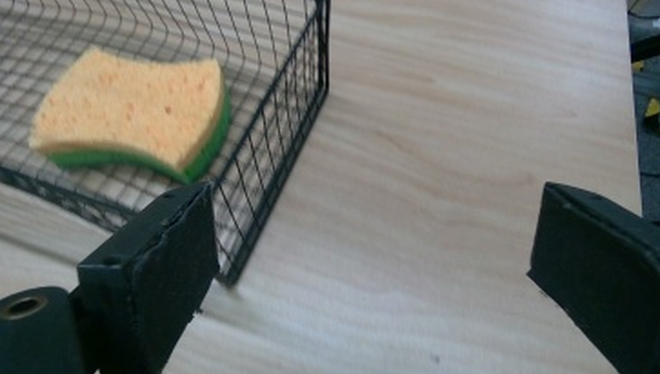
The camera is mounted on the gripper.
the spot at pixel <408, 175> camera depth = 0.236 metres
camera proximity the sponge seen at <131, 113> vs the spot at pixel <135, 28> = the sponge seen at <131, 113>
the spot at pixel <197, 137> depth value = 0.214 metres
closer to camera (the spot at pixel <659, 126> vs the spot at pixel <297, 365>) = the spot at pixel <297, 365>
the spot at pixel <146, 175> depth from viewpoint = 0.234 metres
